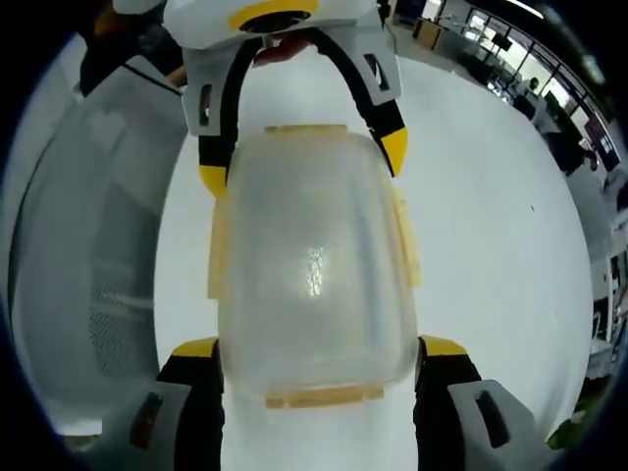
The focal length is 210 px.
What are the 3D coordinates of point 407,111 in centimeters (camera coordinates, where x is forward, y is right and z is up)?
(26.7, 14.8, 21.2)

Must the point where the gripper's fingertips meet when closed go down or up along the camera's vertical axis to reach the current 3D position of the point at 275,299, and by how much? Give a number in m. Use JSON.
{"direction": "up", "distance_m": 0.024}

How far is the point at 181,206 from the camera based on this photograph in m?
0.194

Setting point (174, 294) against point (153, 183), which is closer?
point (174, 294)

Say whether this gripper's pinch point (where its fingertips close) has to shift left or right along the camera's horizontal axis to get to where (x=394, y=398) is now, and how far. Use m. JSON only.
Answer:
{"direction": "right", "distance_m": 0.062}

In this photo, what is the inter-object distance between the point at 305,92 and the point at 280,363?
0.343 m

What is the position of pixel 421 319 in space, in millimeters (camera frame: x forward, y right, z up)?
(169, 99, -74)

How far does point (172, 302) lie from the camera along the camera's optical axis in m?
0.162

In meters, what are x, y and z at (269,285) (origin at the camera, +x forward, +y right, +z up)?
(0.109, -0.026, -0.024)

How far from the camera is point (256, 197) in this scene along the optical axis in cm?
12.4

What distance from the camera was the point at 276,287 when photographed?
109mm

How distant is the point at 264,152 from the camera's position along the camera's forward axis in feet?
0.432

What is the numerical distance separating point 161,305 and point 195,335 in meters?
0.050

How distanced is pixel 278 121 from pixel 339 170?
0.170m

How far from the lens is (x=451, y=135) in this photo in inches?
10.20

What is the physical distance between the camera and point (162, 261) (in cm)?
17.3

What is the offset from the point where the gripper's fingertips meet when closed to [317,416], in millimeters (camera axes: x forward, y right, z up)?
(10, -11, -102)

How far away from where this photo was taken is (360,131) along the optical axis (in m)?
0.237

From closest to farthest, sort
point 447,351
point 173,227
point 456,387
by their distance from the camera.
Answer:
point 456,387 → point 447,351 → point 173,227

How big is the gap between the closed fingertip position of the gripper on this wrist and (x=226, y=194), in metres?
0.117

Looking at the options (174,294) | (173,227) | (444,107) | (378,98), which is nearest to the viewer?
(378,98)

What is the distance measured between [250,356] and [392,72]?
181 mm

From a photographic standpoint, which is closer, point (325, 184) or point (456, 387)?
point (456, 387)

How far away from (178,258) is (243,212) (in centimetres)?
11.5

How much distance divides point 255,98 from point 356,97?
0.234 metres

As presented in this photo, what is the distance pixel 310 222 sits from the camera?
4.73 inches

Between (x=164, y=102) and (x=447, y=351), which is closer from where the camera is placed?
(x=447, y=351)
